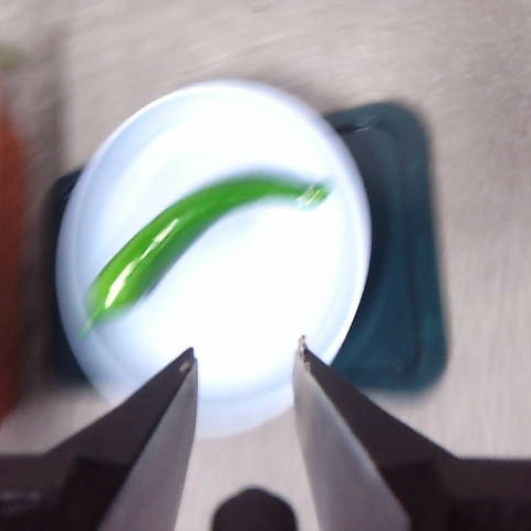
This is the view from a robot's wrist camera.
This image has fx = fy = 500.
gripper to the pepper at (181,228): go left or go right?
A: left B: right
A

Robot, how far forward along the gripper's pointing direction is the pale blue plate at (260,288) from your fingertips?
A: 8.1 cm B: 14.9 cm
B

gripper pushed 20 cm where it points... still short of the pepper at (181,228)?
A: Yes B: No
B

Sideways, where's the pale blue plate at (260,288) compared to the fingertips?
0.8 cm right

